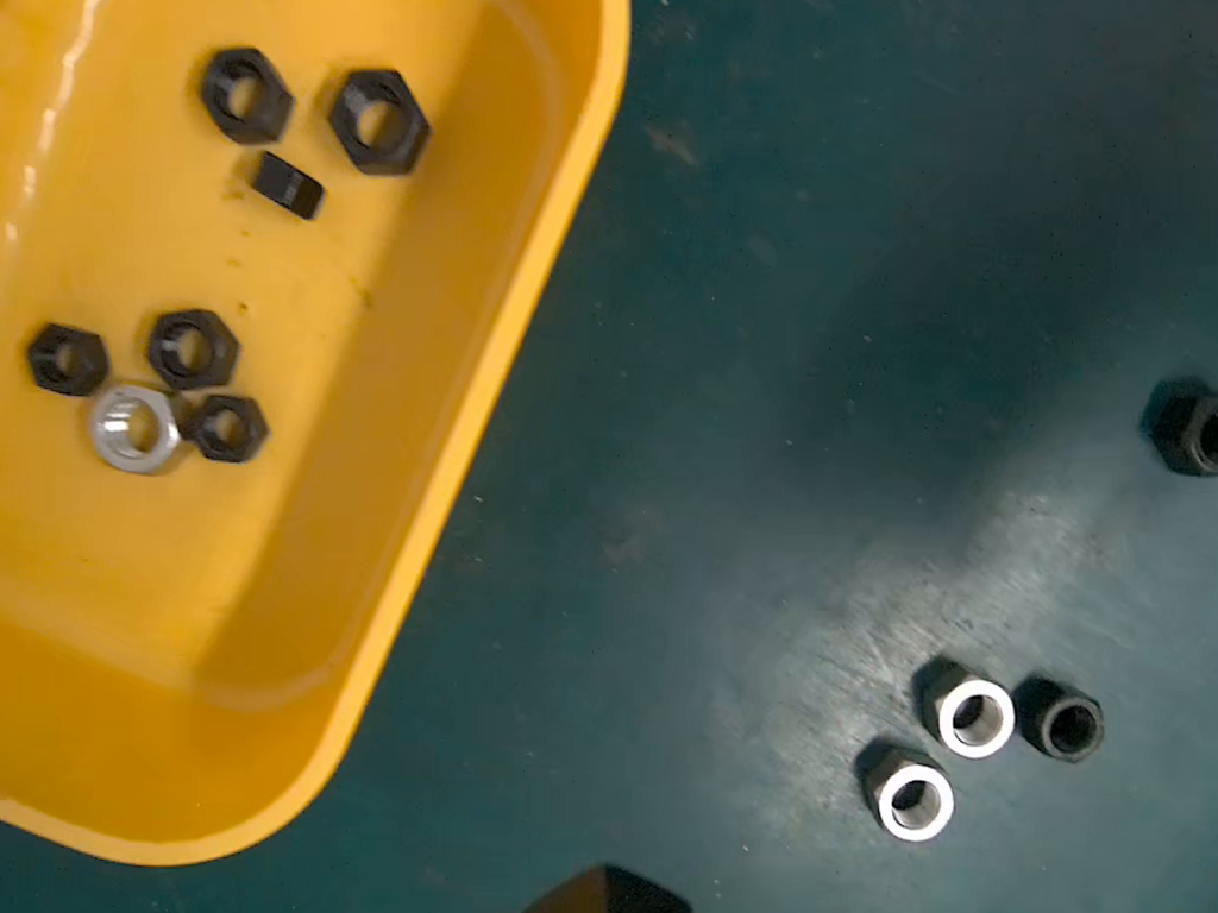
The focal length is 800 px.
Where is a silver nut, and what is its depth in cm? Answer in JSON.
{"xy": [130, 416], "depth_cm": 23.5}
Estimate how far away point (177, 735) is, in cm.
23.3
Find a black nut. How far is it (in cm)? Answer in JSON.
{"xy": [383, 153], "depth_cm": 21.7}
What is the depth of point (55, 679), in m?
0.234
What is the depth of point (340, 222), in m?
0.232
